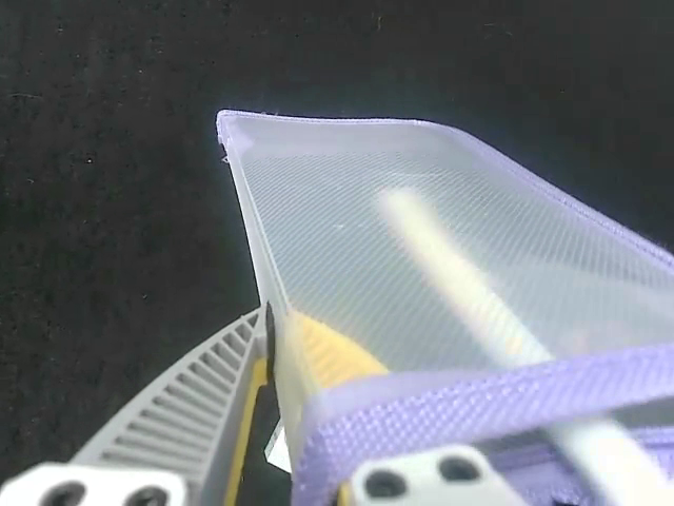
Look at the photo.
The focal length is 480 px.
What depth would a depth sensor at the camera report for the point at column 586, row 90?
A. 1403mm
B. 649mm
C. 3034mm
D. 300mm
D.
how far apart the point at column 586, row 90 and the point at column 197, row 259
A. 257mm
B. 376mm
A.
Compute the depth of the point at column 186, row 351 in camera coordinates.
A. 514mm
B. 2193mm
C. 1061mm
D. 248mm
D.
How far away from the viewer does the point at column 34, row 347 sit?
A. 150mm
B. 60mm
C. 237mm
D. 95mm
C.
Is the point at column 129, row 176 out past 100mm from the camera?
A. No
B. Yes
B.
From this vantage point, how far off is the point at column 494, row 31?
A. 658mm
B. 196mm
C. 439mm
D. 294mm
D.
How far back from the lens is the point at column 197, row 259?
A. 931mm
B. 253mm
C. 486mm
B.
